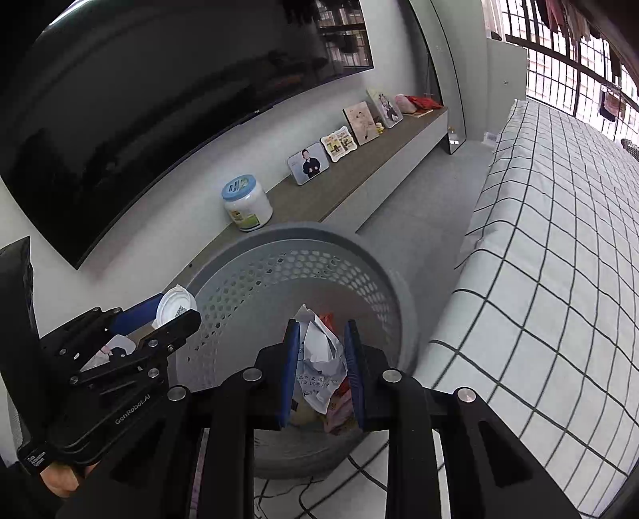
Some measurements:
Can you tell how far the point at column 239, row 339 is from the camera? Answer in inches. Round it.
14 in
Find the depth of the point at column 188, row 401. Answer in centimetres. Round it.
6 cm
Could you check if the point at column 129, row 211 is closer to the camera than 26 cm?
no
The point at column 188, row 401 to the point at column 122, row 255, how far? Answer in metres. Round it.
0.81 m
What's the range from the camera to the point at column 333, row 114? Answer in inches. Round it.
38 in
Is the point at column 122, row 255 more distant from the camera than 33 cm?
yes
